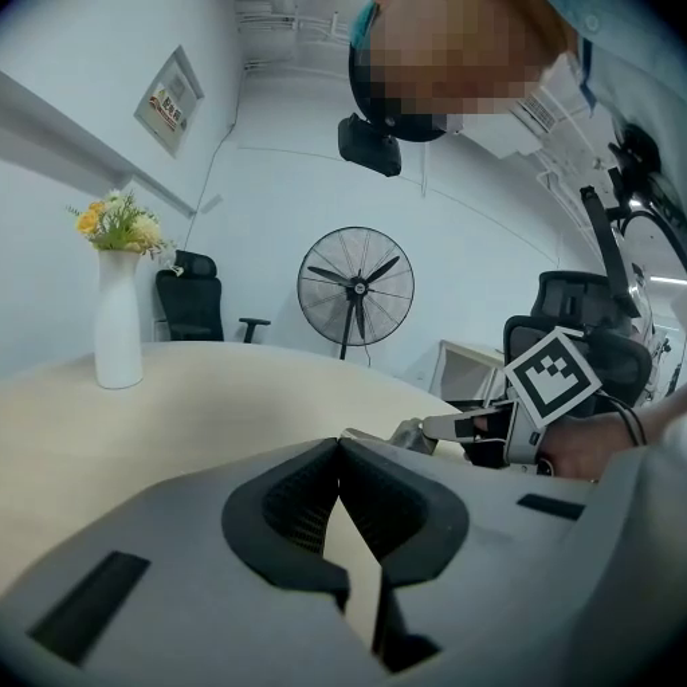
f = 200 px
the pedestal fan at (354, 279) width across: 0.80 meters
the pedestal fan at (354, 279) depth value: 1.32 meters
